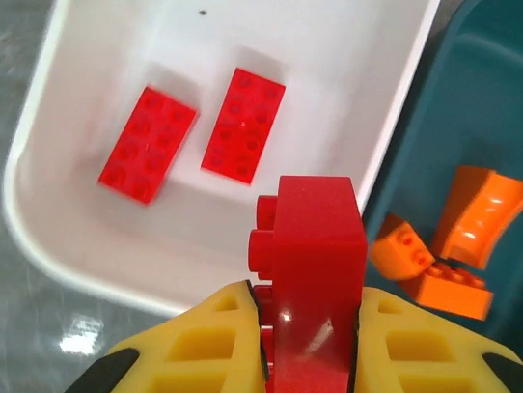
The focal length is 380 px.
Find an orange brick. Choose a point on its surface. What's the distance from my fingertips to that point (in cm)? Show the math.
Where the fingertips would meet: at (308, 309), depth ≈ 9.4 cm
Orange brick: at (449, 289), depth ≈ 23.6 cm
Ahead = object depth - fingertip depth = 23.6 - 9.4 = 14.2 cm
Right of the fingertips ≈ 9.0 cm
Down from the fingertips ≈ 4.0 cm
Straight-line distance = √(ahead² + right² + down²) = √(14.2² + 9.0² + 4.0²) = 17.3 cm
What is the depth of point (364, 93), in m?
0.238
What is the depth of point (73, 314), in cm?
23.9
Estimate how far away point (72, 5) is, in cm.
16.3
